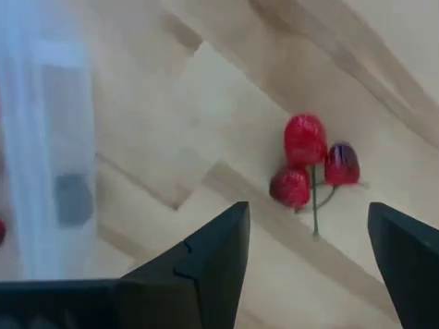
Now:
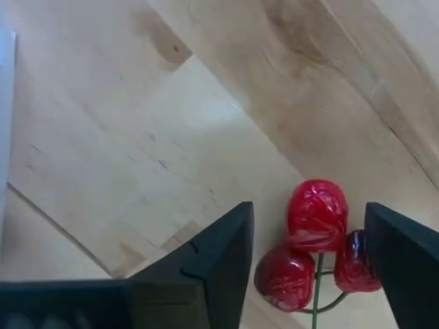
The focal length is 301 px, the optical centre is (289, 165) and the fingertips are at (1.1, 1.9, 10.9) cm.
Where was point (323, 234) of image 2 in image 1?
[312, 151]
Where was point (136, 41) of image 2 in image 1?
[163, 38]
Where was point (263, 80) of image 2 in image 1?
[255, 52]
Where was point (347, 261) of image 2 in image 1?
[333, 165]
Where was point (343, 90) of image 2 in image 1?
[311, 50]
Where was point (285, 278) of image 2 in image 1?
[290, 186]
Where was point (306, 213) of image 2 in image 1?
[295, 137]
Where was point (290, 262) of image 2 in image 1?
[292, 174]
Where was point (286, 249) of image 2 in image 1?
[287, 166]
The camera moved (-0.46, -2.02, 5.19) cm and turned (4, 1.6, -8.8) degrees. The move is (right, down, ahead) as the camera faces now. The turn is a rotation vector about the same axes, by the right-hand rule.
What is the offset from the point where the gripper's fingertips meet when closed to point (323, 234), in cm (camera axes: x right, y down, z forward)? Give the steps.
Match in image 1: (312, 151)
Lens distortion: small
With the camera's turn undone = (312, 151) rotated by (-4, -1.6, 8.8) degrees = (304, 175)
Parallax in y = 175 − 234 = -59 px
Pixels from centre = 175 − 165 = 10 px
Depth = (focal length × move down − pixels from centre × move ahead) ÷ parallax = (301 × (-2.02) − 10 × 5.19) ÷ (-59) = (-608.02 − 51.9) ÷ (-59) = -659.92 ÷ (-59) = 11.2 cm
Right of the camera = (x − centre x) × depth ÷ focal length = (323 − 289) × 11.2 ÷ 301 = 1.3 cm
Down from the camera = (y − centre y) × depth ÷ focal length = (234 − 165) × 11.2 ÷ 301 = 2.6 cm
Offset = (right, down, depth) − fingertips = (1.3, 2.6, 11.2) − (1.1, 1.9, 10.9) = (0.2, 0.7, 0.3) cm
If I closed now, would that point be between the fingertips? yes
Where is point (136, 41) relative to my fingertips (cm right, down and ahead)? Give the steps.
Match in image 1: (163, 38)
Lens distortion: small
With the camera's turn undone = (163, 38) rotated by (-4, -1.6, 8.8) degrees = (176, 43)
Parallax in x = 176 − 136 = 40 px
Pixels from centre = 176 − 289 = -113 px
Depth = (focal length × move right − pixels from centre × move ahead) ÷ parallax = (301 × (-0.46) − (-113) × 5.19) ÷ 40 = (-138.46 − (-586.47)) ÷ 40 = 448.01 ÷ 40 = 11.2 cm
Right of the camera = (x − centre x) × depth ÷ focal length = (136 − 289) × 11.2 ÷ 301 = -5.7 cm
Down from the camera = (y − centre y) × depth ÷ focal length = (41 − 165) × 11.2 ÷ 301 = -4.6 cm
Offset = (right, down, depth) − fingertips = (-5.7, -4.6, 11.2) − (1.1, 1.9, 10.9) = (-6.8, -6.5, 0.3) cm
If I closed now, would that point be between the fingertips? no
